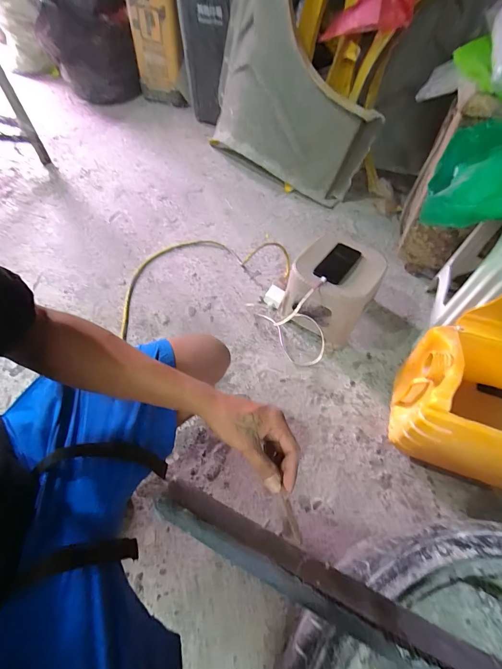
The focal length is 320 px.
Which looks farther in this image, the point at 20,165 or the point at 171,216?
the point at 20,165

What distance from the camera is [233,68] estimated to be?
3.914 feet

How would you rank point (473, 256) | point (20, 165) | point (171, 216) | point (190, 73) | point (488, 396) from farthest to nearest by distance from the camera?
point (190, 73) → point (20, 165) → point (171, 216) → point (473, 256) → point (488, 396)

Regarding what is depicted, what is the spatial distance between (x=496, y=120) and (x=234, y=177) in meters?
1.010

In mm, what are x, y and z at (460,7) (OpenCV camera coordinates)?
(606, -942, 922)

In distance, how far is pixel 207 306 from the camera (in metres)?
1.004

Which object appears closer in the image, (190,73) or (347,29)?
(347,29)

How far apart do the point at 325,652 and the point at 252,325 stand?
714 mm

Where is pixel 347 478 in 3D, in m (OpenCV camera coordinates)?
(0.218, 0.325, 0.723)

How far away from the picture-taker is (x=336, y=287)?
819 mm

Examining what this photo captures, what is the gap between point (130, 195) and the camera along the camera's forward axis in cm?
133.9

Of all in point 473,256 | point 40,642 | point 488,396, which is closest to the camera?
point 40,642

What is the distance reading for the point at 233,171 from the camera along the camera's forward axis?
1466mm

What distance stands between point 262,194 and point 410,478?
1.198 m

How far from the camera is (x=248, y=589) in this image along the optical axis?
60.6cm

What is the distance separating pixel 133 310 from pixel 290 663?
2.823 feet

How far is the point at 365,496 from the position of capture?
27.62 inches

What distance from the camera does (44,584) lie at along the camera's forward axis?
331 mm

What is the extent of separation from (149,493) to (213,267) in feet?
2.345

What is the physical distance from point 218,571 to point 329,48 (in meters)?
1.543

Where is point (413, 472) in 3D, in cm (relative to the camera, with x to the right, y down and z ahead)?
(37.4, 31.6, 73.3)

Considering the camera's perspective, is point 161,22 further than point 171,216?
Yes

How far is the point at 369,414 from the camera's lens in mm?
809
